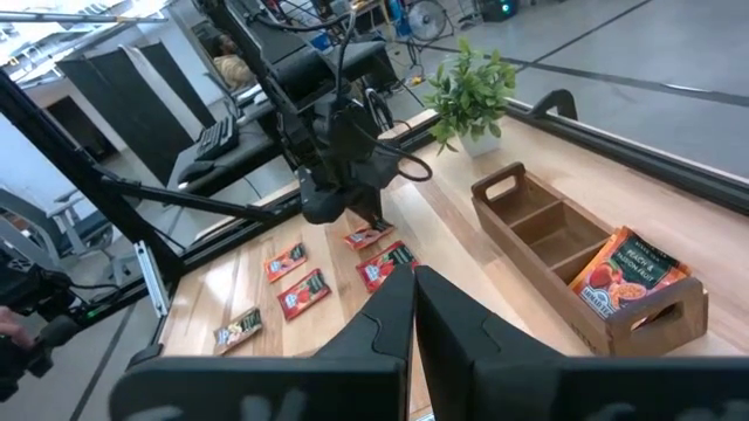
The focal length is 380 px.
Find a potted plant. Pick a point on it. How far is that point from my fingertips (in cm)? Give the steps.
Where the fingertips would meet: at (413, 278), depth ≈ 10.9 cm
Potted plant: at (474, 87), depth ≈ 55.9 cm
Forward = object depth − fingertip depth = 55.9 − 10.9 = 45.0 cm
Right of the fingertips ≈ 13.4 cm
Down from the fingertips ≈ -20.4 cm
Total distance = √(forward² + right² + down²) = √(45.0² + 13.4² + (-20.4)²) = 51.2 cm
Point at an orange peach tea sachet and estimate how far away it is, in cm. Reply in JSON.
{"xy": [630, 269], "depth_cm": 30.2}
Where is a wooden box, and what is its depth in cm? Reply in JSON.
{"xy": [550, 235], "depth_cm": 42.1}
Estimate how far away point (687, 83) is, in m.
2.02
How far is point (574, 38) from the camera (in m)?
3.20
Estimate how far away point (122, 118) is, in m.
3.90
